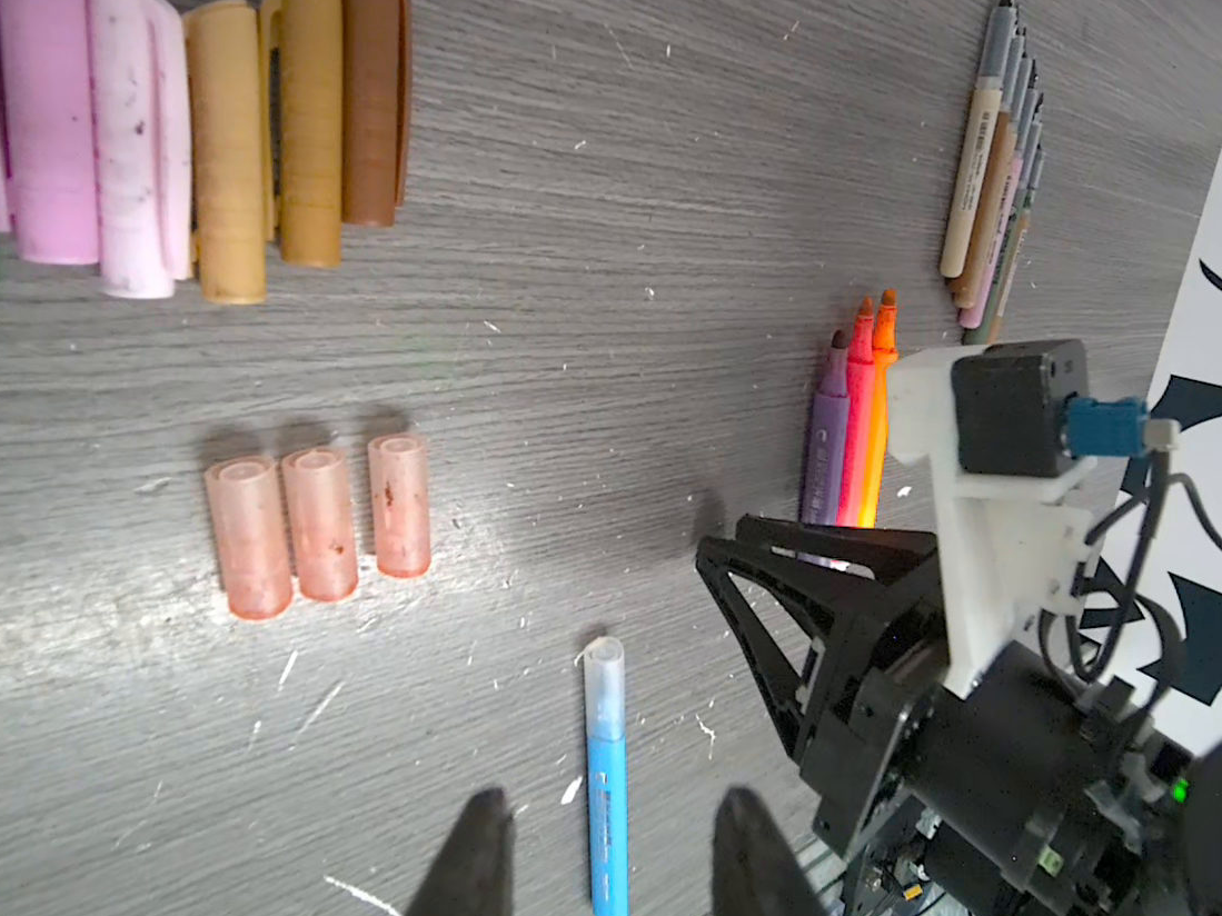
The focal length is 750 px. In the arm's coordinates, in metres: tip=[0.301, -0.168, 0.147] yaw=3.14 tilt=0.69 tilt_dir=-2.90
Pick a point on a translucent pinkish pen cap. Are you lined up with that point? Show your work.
Translucent pinkish pen cap: at (237, 481)
Spot straight below the gripper: (293, 510)
Offset right in the image ≈ -0.012 m
Offset up in the image ≈ 0.011 m
Image right, in the arm's axes = (cos(yaw), sin(yaw)) = (cos(3.14), sin(3.14)) = (-1.000, 0.002)
Image up, in the arm's axes = (-sin(yaw), cos(yaw)) = (-0.002, -1.000)
Move = offset right × image right + offset up × image up = -0.012 × (-1.000, 0.002) + 0.011 × (-0.002, -1.000) = (0.012, -0.011) m
Target = tip + move = (0.301, -0.168) + (0.012, -0.011) = (0.313, -0.179) m
Distance to move = √(0.012² + (-0.011)²) = 0.016 m
Lined up (within 0.02 m)? 0.016 < 0.02, so yes
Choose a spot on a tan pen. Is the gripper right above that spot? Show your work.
Tan pen: at (304, 13)
Spot straight below the gripper: (293, 510)
Offset right in the image ≈ 0.014 m
Offset up in the image ≈ 0.106 m
Image right, in the arm's axes = (cos(yaw), sin(yaw)) = (cos(3.14), sin(3.14)) = (-1.000, 0.002)
Image up, in the arm's axes = (-sin(yaw), cos(yaw)) = (-0.002, -1.000)
Move = offset right × image right + offset up × image up = 0.014 × (-1.000, 0.002) + 0.106 × (-0.002, -1.000) = (-0.014, -0.106) m
Target = tip + move = (0.301, -0.168) + (-0.014, -0.106) = (0.287, -0.274) m
Distance to move = √((-0.014)² + (-0.106)²) = 0.107 m
Lined up (within 0.02 m)? 0.107 ≥ 0.02, so no
